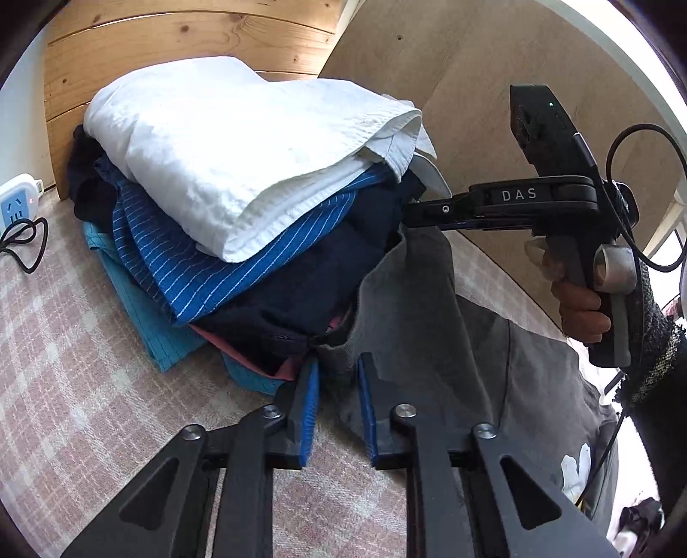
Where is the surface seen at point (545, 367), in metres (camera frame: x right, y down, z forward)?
(0.231, 0.090, 0.218)

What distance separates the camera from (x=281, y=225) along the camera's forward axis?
11.4 centimetres

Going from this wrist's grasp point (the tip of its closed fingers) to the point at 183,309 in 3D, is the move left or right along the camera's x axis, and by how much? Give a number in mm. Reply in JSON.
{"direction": "left", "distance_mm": 65}

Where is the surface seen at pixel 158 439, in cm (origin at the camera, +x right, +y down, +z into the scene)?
(-10.1, 8.5, 10.2)

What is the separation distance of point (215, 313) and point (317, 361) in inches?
2.01

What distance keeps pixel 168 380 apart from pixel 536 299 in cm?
45.4

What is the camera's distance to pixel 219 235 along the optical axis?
94 millimetres

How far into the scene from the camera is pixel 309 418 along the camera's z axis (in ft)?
0.268

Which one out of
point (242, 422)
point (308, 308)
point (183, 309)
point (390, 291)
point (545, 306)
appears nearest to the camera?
point (242, 422)

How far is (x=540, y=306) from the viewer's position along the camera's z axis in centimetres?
32.8

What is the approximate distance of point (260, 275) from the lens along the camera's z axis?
115 mm

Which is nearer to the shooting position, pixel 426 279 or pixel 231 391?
pixel 231 391

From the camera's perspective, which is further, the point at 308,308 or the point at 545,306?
the point at 545,306

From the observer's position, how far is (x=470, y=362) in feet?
0.601

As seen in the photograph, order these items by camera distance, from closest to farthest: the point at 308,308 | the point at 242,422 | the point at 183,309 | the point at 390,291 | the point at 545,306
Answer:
1. the point at 242,422
2. the point at 183,309
3. the point at 308,308
4. the point at 390,291
5. the point at 545,306

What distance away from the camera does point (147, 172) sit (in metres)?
0.099

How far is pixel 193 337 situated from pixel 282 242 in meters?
0.077

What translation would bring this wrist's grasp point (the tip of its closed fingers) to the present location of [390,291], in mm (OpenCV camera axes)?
(38, -32, 63)

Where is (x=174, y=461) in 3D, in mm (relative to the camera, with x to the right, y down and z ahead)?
(-46, 48, 50)

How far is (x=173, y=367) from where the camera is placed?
0.132 metres

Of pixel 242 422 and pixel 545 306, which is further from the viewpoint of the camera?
pixel 545 306

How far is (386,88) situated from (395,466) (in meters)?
0.450

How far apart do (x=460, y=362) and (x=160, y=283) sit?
20.3 cm

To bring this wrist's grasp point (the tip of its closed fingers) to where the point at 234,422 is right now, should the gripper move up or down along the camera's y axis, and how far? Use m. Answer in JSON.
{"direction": "down", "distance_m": 0.042}

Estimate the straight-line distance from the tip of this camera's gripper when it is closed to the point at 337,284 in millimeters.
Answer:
37

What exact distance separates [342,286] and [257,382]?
69 millimetres

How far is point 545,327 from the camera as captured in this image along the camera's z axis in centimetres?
30.2
